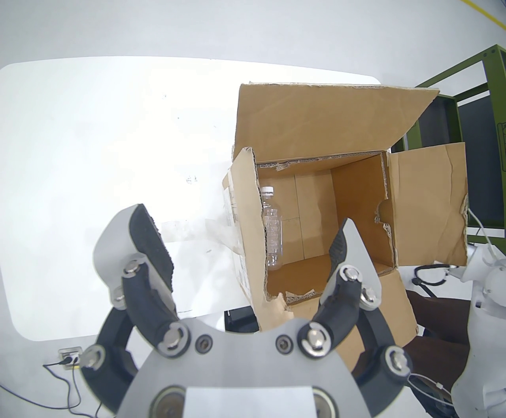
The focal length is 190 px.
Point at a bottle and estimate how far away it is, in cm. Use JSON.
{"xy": [271, 213], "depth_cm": 42.9}
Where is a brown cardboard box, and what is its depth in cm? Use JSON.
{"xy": [320, 143], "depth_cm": 28.9}
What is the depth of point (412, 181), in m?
0.345
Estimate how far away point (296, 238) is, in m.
0.482
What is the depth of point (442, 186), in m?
0.329
